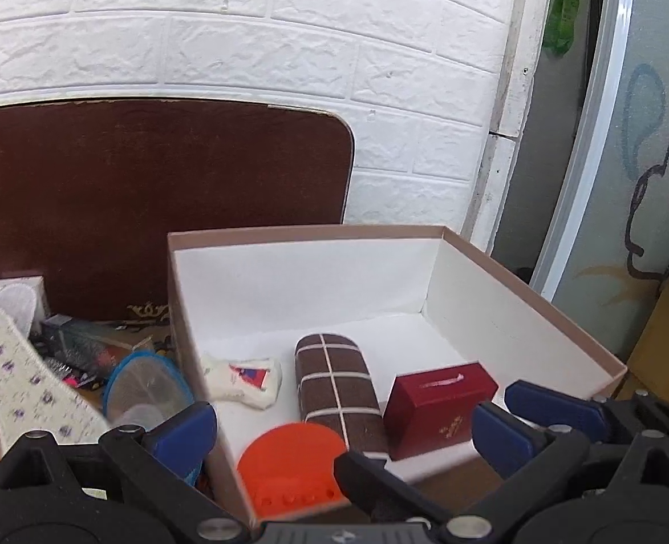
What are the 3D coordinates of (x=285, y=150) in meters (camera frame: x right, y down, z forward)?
(-0.046, -0.113, 0.382)

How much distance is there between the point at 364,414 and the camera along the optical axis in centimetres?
30.0

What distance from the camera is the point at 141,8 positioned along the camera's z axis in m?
0.311

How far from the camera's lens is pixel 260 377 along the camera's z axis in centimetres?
34.4

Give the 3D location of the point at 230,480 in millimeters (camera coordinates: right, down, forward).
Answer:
(-45, 88, 160)

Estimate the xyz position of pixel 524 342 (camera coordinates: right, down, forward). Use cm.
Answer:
(17.9, 6.4, 36.7)

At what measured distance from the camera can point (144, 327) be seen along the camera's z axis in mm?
402

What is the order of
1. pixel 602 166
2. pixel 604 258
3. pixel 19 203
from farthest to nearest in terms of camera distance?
pixel 604 258
pixel 602 166
pixel 19 203

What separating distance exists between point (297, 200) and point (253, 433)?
8.63 inches

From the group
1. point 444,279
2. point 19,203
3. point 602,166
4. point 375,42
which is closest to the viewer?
point 19,203

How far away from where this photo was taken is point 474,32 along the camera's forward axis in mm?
434

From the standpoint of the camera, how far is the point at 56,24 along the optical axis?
0.929 ft

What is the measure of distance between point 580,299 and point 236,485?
2.476 feet

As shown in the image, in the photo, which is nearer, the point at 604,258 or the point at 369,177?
the point at 369,177

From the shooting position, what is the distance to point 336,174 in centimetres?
40.9

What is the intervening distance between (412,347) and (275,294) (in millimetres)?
159

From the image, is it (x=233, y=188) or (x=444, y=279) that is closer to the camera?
(x=233, y=188)

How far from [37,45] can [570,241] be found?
2.414ft

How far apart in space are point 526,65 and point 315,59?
0.271 metres

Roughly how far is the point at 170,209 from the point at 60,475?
334mm

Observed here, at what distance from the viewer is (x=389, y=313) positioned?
488mm

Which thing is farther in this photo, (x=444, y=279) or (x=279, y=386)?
(x=444, y=279)

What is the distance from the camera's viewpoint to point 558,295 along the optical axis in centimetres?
66.8
